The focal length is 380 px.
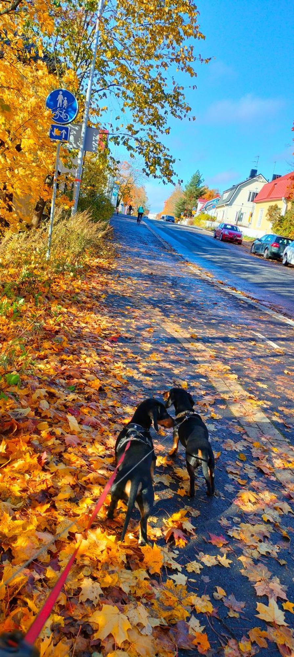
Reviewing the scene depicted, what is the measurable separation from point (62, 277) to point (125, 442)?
230 inches

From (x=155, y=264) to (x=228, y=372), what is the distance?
882 cm

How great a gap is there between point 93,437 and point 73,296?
14.5 feet

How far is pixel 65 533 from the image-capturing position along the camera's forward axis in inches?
95.0

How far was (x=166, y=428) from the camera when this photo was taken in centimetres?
402

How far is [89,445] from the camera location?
3.40 metres

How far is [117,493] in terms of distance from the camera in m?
2.57

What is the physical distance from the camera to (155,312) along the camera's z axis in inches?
322

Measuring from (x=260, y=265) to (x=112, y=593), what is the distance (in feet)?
64.0

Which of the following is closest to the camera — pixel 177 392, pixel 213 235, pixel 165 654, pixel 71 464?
pixel 165 654

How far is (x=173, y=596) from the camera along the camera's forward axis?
2.23m

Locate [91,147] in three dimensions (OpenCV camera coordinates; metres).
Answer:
(-1.91, -6.27, 13.30)

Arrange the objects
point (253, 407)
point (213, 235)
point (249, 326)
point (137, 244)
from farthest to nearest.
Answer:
point (213, 235) → point (137, 244) → point (249, 326) → point (253, 407)

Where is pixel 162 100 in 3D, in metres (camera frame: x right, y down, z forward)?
(0.57, -8.47, 14.26)

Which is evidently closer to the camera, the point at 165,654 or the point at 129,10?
the point at 165,654

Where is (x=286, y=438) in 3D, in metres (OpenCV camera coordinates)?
(1.54, 1.22, 4.26)

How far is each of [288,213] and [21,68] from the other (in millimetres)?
33846

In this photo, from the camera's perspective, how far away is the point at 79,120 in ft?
47.2

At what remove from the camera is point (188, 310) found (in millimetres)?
8836

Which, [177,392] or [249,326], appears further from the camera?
[249,326]

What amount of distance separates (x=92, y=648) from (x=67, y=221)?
1135 centimetres

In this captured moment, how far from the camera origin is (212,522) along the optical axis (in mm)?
2926
